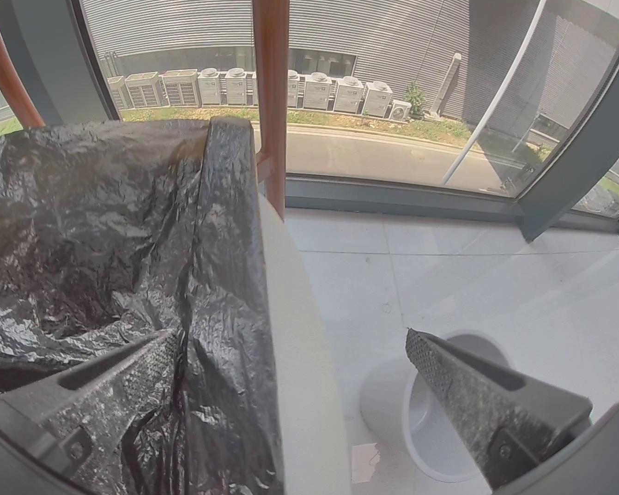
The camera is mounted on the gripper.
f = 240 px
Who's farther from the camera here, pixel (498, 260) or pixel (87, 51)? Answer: pixel (498, 260)
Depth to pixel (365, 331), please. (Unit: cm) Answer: 54.9
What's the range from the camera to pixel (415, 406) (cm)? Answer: 46.8
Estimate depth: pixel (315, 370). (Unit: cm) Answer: 12.1
